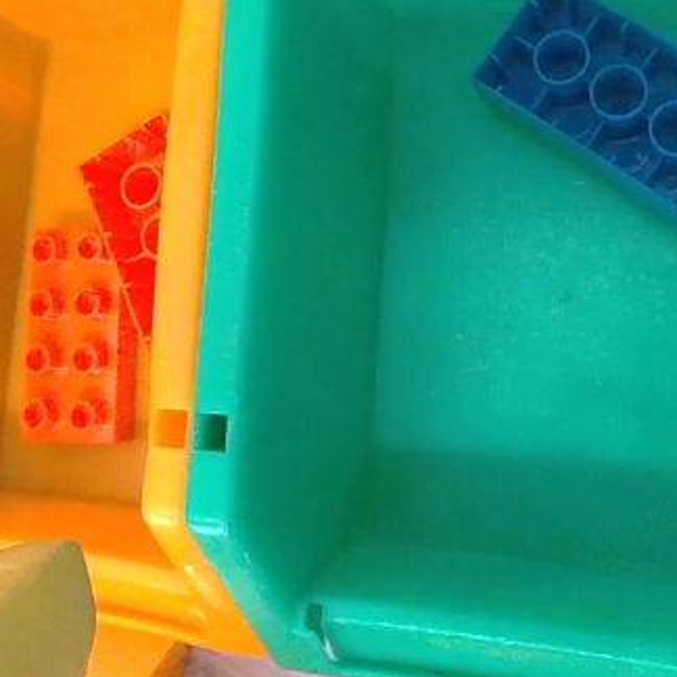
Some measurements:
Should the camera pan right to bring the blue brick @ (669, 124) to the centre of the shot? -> Yes.
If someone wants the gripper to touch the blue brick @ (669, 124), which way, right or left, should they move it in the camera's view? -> Right.
